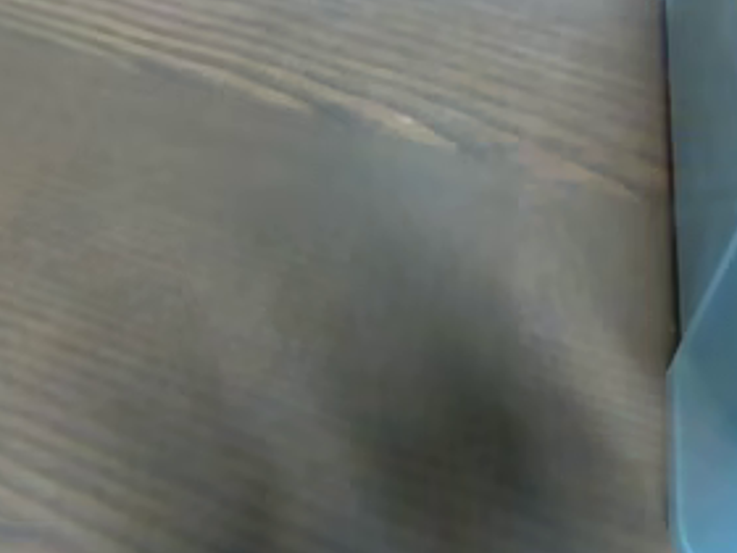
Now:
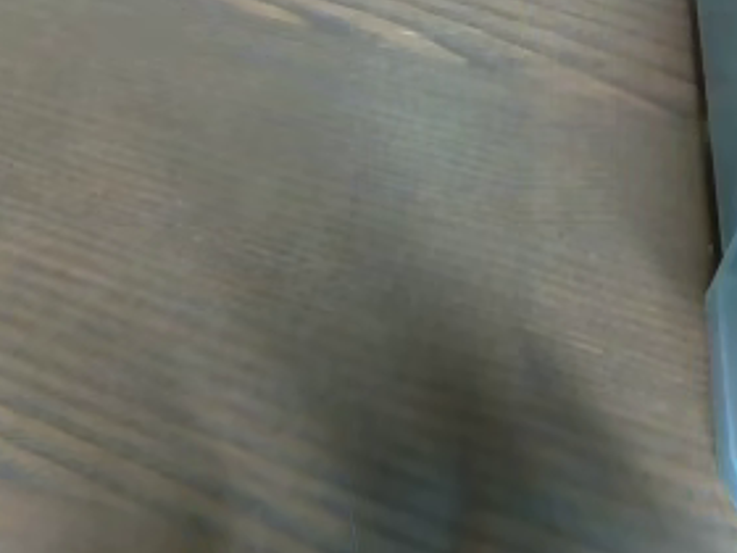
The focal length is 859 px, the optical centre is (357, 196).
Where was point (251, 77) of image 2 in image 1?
[262, 165]
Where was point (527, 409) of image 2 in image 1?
[503, 481]
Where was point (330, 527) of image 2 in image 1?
out of view
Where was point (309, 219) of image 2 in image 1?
[313, 303]
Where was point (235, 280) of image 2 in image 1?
[247, 360]
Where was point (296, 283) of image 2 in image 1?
[301, 363]
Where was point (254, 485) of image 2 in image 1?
[263, 550]
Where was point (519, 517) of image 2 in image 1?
out of view
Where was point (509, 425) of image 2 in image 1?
[486, 496]
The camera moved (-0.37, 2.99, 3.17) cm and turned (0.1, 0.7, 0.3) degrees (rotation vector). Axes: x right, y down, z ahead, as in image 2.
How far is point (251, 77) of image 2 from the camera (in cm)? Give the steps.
Match in image 1: (262, 165)
Lens distortion: small
Without the rotation = (262, 165) rotated by (-0.1, -0.7, -0.3) degrees = (251, 167)
Shift in y = 167 - 77 = 90 px
Pixels from centre = 167 - 196 = -29 px
Depth = (focal length * move down - pixels from centre * move ahead) / shift = (859 * 2.99 - (-29) * 3.17) / 90 = (2568.41 - (-91.93)) / 90 = 2660.34 / 90 = 29.6 cm
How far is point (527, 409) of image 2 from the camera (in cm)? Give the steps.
Match in image 1: (503, 481)
Lens distortion: small
Without the rotation = (503, 481) rotated by (-0.1, -0.7, -0.3) degrees = (494, 481)
Shift in y = 481 - 409 = 72 px
Pixels from centre = 481 - 196 = 285 px
Depth = (focal length * move down - pixels from centre * move ahead) / shift = (859 * 2.99 - 285 * 3.17) / 72 = (2568.41 - 903.45) / 72 = 1664.96 / 72 = 23.1 cm
